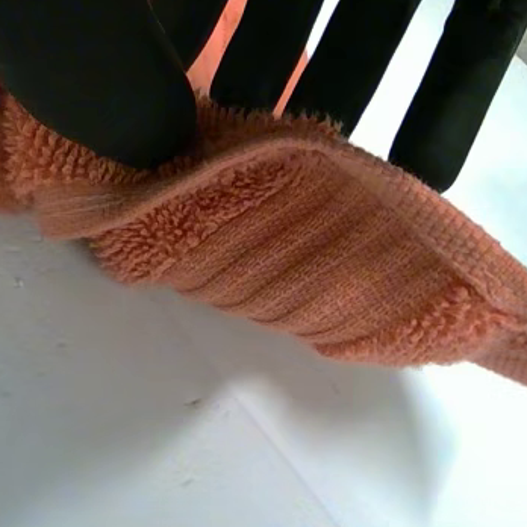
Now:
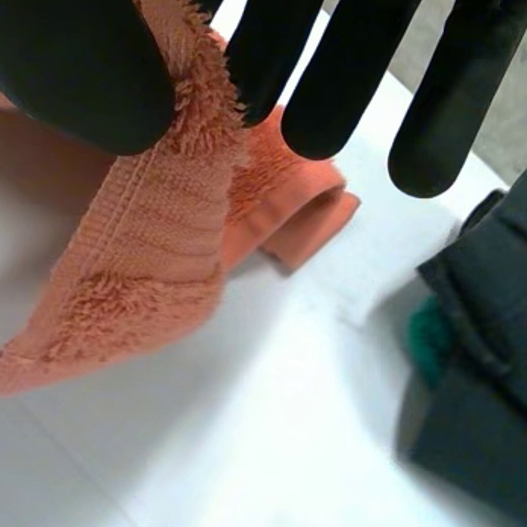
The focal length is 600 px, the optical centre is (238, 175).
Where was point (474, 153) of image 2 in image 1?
out of view
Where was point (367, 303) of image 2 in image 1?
out of view
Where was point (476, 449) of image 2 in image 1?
out of view
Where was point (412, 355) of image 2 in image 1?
out of view
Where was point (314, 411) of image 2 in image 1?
out of view
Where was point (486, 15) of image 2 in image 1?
on the gripper
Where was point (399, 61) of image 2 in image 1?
out of view
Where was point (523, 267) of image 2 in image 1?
out of view
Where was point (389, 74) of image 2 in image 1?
out of view
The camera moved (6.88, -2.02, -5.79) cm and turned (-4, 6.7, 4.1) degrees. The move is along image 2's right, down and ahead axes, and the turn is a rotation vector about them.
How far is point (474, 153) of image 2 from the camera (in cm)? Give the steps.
Match in image 1: out of view, so can't triangulate
Depth by eye ≈ 63.7 cm
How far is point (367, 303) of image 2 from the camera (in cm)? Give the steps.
Match in image 1: out of view, so can't triangulate
Depth by eye ≈ 32.8 cm
